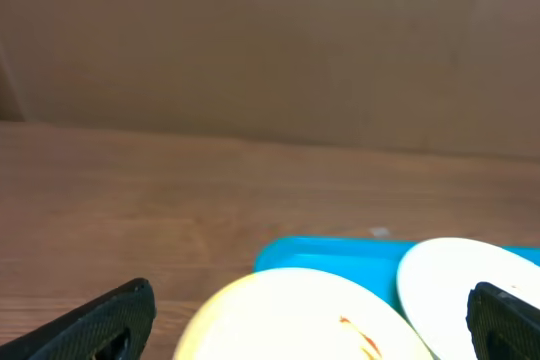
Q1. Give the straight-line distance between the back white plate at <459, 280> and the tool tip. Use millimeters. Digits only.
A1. 309

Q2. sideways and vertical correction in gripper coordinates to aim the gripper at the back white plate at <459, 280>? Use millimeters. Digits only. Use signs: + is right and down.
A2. 159, 178

